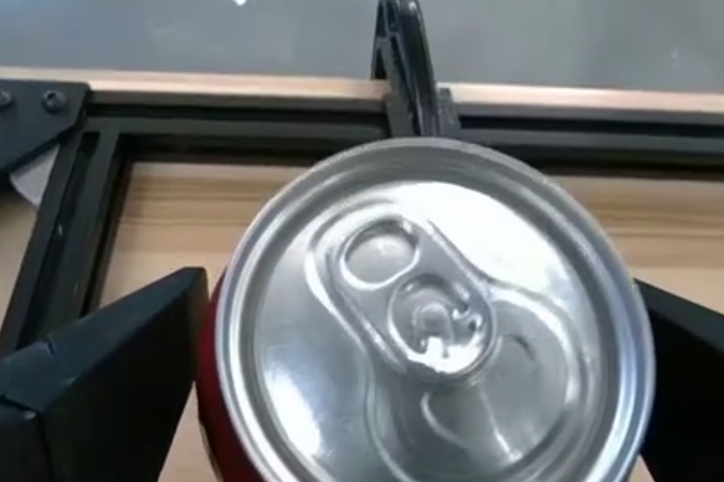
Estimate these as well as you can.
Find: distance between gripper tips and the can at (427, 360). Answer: 3.5 centimetres
